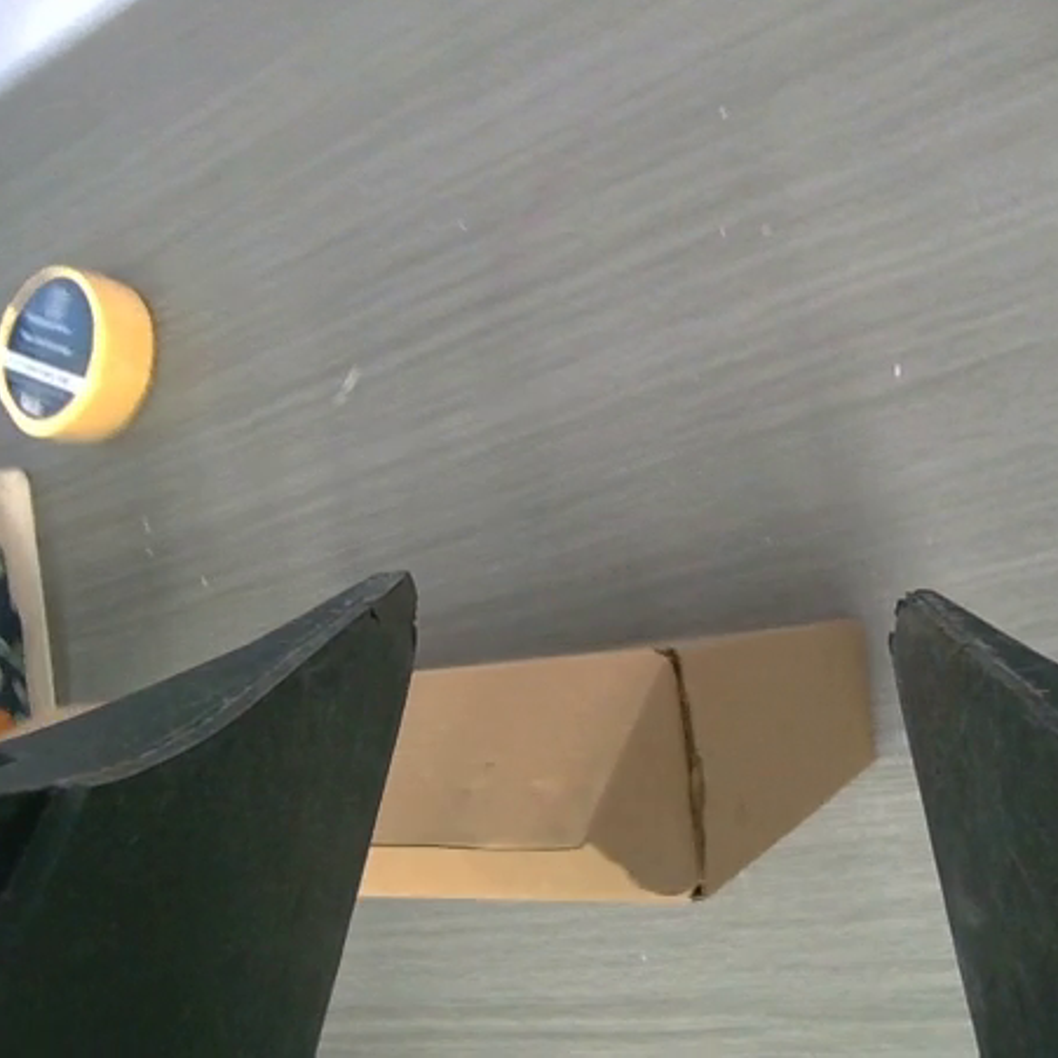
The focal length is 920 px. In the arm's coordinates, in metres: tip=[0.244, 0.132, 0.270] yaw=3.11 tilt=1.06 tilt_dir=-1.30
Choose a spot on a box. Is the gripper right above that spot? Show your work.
Box: at (634, 775)
Going straight down, the gripper lands at: (949, 599)
Gap right in the image ≈ -0.031 m
Gap up in the image ≈ -0.038 m
Image right, in the arm's axes = (cos(yaw), sin(yaw)) = (cos(3.11), sin(3.11)) = (-1.000, 0.032)
Image up, in the arm's axes = (-sin(yaw), cos(yaw)) = (-0.032, -1.000)
Move = gap right · image right + gap up · image up = -0.031 · (-1.000, 0.032) + (-0.038) · (-0.032, -1.000) = (0.032, 0.037) m
New position = tip + move = (0.244, 0.132) + (0.032, 0.037) = (0.276, 0.169) m
Distance to move = √(0.032² + 0.037²) = 0.049 m
Lined up (within 0.02 m)? 0.049 ≥ 0.02, so no
